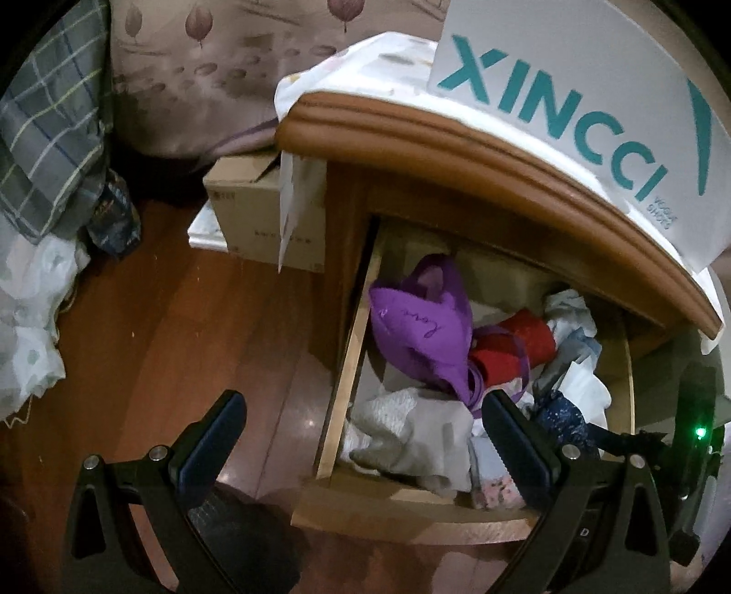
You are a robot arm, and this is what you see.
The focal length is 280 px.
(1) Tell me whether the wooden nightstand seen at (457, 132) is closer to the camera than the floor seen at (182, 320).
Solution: Yes
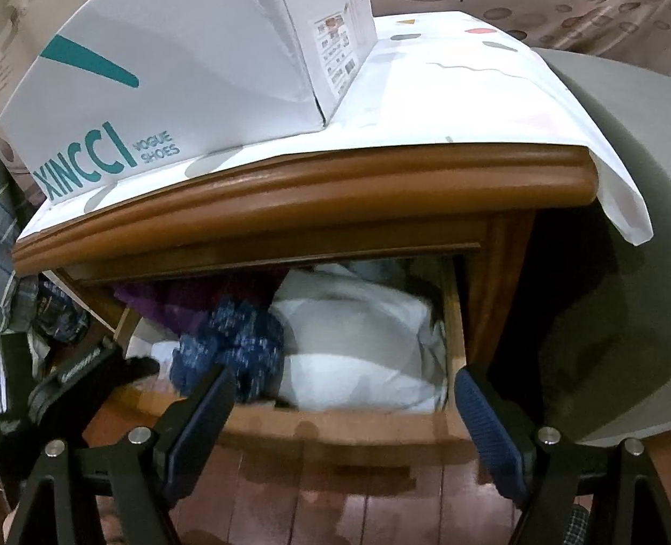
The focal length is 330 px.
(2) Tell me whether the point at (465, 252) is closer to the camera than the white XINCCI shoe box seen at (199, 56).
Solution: No
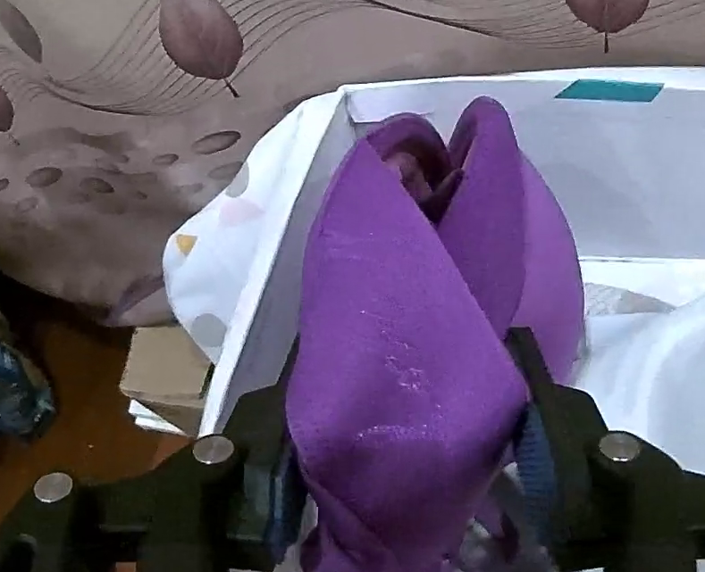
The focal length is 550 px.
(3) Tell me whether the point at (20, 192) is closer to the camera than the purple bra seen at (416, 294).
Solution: No
